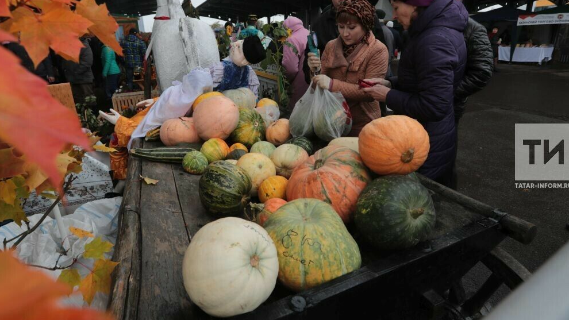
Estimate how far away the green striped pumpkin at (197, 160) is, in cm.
226.2
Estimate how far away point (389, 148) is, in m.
1.446
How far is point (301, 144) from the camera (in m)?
2.395
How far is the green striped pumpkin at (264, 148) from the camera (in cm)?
241.4
